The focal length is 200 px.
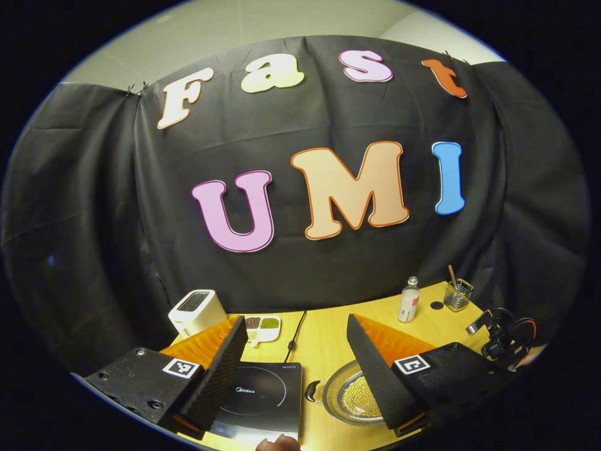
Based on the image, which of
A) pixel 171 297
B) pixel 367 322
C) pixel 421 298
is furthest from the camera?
pixel 171 297

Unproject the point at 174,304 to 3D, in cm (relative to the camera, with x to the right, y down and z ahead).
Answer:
(-56.4, 40.3, 70.3)

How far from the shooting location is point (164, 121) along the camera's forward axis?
1.870ft

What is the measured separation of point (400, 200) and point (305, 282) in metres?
0.445

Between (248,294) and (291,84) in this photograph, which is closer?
(291,84)

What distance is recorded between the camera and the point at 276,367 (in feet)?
1.257

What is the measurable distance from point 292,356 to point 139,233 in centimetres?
77.3

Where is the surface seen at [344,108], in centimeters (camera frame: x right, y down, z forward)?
(14.2, -41.6, 52.0)

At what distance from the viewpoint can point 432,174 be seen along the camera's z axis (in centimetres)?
55.6

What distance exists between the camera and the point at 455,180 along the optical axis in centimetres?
55.2

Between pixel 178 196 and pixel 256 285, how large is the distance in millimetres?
466

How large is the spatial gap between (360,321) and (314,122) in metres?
0.601

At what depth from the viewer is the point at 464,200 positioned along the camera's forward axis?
572mm

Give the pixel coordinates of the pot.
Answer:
[353,398]

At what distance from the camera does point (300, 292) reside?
675 millimetres

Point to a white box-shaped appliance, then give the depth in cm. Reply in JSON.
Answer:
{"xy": [198, 311], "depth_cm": 51.0}

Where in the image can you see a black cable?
(297, 329)

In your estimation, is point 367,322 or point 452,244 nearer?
point 367,322

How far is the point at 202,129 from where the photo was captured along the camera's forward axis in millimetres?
571

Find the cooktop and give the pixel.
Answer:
(259,398)

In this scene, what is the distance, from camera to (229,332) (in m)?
0.114
